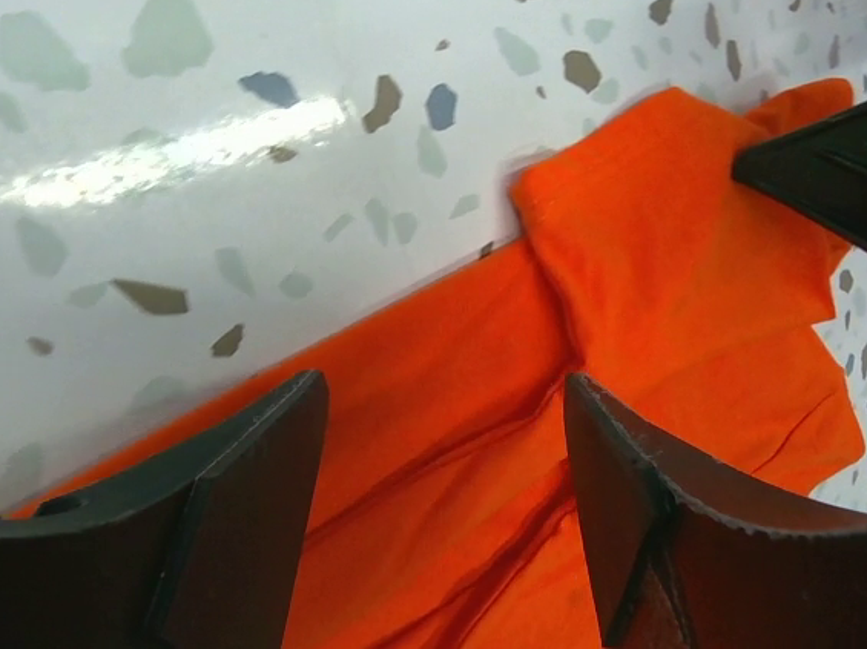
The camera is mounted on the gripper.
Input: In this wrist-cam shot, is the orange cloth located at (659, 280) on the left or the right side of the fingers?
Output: Hmm, right.
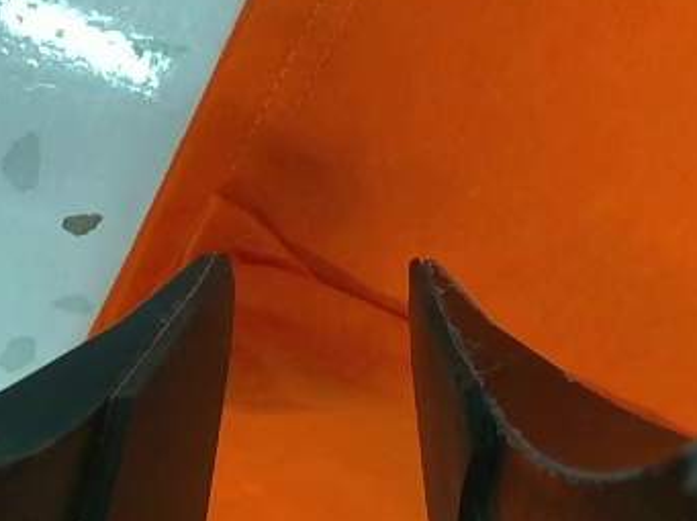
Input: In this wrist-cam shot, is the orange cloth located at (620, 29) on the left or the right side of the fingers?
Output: Hmm, right.
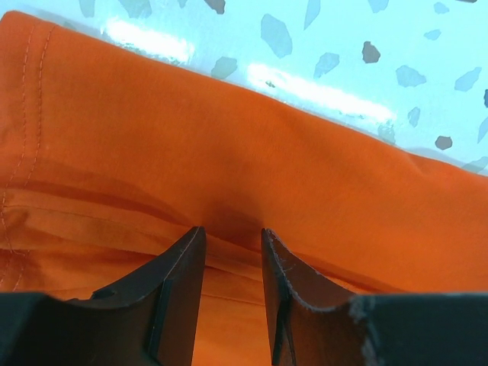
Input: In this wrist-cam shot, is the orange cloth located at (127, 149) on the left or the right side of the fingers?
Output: Hmm, left.
